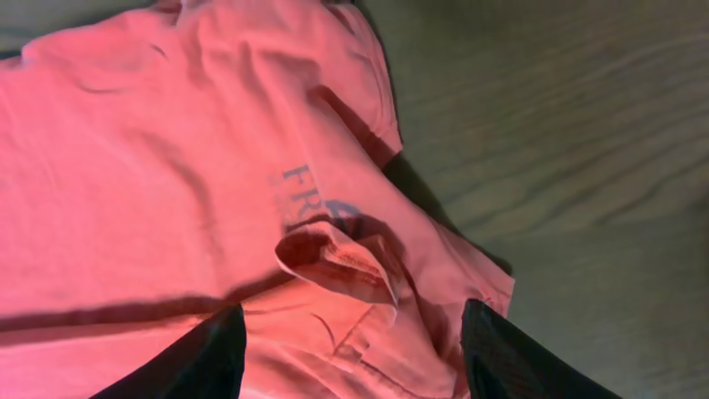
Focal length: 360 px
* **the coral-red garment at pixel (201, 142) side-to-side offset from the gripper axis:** Left: 11.9 cm
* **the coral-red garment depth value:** 28.0 cm
